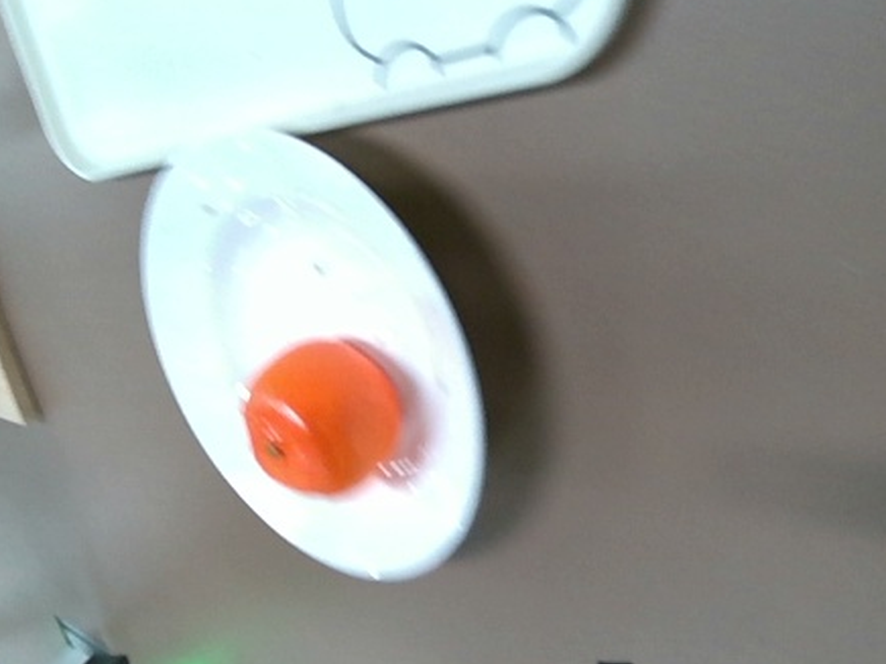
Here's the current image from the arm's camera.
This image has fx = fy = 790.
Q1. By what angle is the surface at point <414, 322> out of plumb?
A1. About 73 deg

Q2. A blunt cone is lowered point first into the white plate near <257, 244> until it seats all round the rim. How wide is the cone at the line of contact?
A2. About 0.21 meters

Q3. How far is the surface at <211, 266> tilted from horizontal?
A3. About 24 deg

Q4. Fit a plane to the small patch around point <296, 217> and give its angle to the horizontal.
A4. About 22 deg

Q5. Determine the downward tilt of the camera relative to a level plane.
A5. About 46 deg

